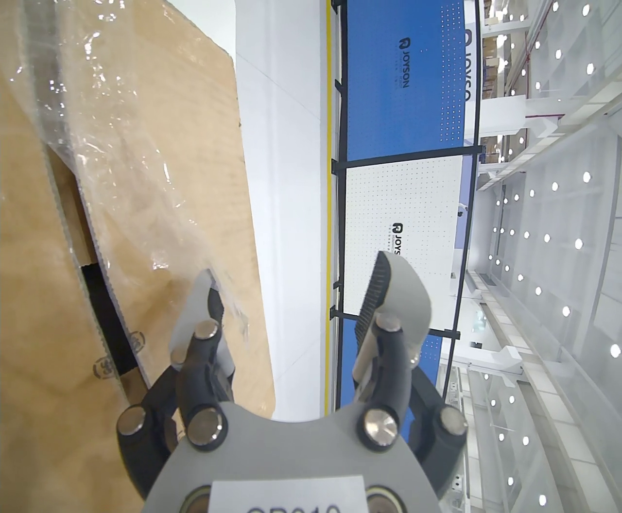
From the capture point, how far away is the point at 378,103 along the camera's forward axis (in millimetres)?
1998

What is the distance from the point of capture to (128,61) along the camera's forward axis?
103 millimetres

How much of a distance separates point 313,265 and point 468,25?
223.0 centimetres

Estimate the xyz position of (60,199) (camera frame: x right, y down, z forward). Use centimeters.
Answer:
(-9.3, -2.6, 8.9)

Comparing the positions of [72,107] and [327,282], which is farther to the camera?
[327,282]

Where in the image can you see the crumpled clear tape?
(122,160)

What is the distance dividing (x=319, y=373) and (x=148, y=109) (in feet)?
8.429

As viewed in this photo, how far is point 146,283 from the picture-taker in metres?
0.117

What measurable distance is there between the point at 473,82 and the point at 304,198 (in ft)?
5.085

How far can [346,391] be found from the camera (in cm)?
264.6

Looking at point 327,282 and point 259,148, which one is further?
point 327,282

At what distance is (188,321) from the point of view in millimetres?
101

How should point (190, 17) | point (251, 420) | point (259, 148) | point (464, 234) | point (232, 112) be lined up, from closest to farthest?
point (251, 420), point (232, 112), point (190, 17), point (259, 148), point (464, 234)

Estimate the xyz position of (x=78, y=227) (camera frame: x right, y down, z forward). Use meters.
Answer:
(-0.092, -0.015, 0.097)

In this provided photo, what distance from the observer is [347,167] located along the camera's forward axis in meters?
2.254

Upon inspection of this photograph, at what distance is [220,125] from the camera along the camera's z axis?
0.155m

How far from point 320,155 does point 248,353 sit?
2090 mm

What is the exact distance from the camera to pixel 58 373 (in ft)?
0.284
